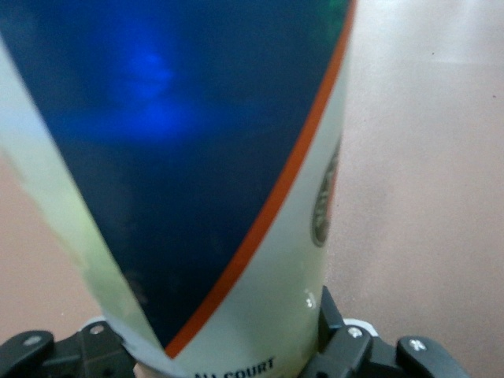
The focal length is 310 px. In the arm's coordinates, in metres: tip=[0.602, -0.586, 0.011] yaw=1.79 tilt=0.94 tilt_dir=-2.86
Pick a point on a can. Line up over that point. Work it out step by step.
Can: at (170, 135)
Going straight down, the gripper lands at: (238, 318)
Offset right in the image ≈ 0.008 m (measured parallel to the ground, though from here the point appears left of the landing spot)
Offset up in the image ≈ -0.034 m (measured parallel to the ground, though from here the point appears above the landing spot)
Image right, in the arm's axes = (cos(yaw), sin(yaw)) = (cos(1.79), sin(1.79)) = (-0.217, 0.976)
Image up, in the arm's axes = (-sin(yaw), cos(yaw)) = (-0.976, -0.217)
Move = offset right · image right + offset up · image up = 0.008 · (-0.217, 0.976) + (-0.034) · (-0.976, -0.217) = (0.031, 0.015) m
Goal = tip + move = (0.602, -0.586) + (0.031, 0.015) = (0.633, -0.571) m
Distance to move = √(0.031² + 0.015²) = 0.034 m
Already lined up (within 0.02 m)? 0.034 ≥ 0.02, so no
